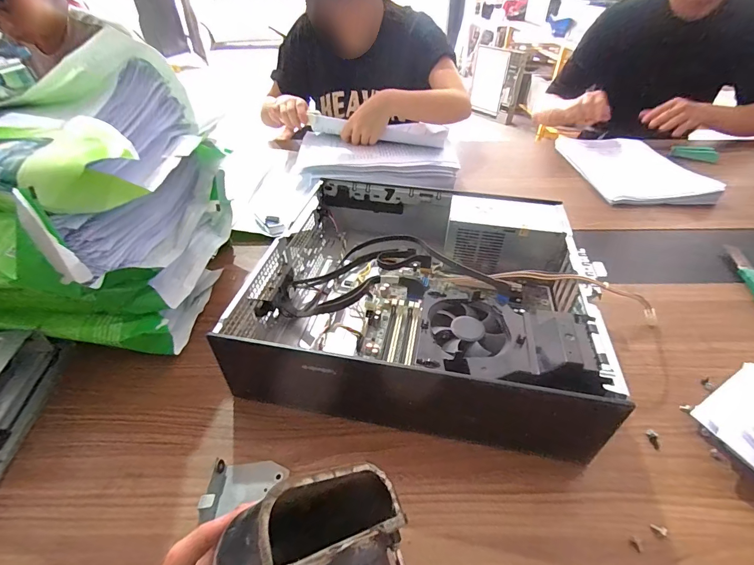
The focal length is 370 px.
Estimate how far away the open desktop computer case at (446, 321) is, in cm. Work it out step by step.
Opposite edges: (212, 329), (633, 407)
Real span ≈ 54.5 cm
Span in pixels = sqrt((633 - 212)^2 + (407 - 329)^2) = 428 px
Depth = focal length * real span / span in pixels = 370 * 54.5 / 428 = 47.1 cm
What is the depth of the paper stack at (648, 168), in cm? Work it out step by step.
Opposite edges: (555, 141), (725, 188)
Real span ≈ 39.1 cm
Span in pixels = sqrt((725 - 555)^2 + (188 - 141)^2) = 176 px
Depth = focal length * real span / span in pixels = 370 * 39.1 / 176 = 82.2 cm
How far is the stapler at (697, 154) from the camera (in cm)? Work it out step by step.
Opposite edges: (670, 150), (719, 156)
Real span ≈ 11.2 cm
Span in pixels = sqrt((719 - 670)^2 + (156 - 150)^2) = 49 px
Depth = focal length * real span / span in pixels = 370 * 11.2 / 49 = 84.6 cm
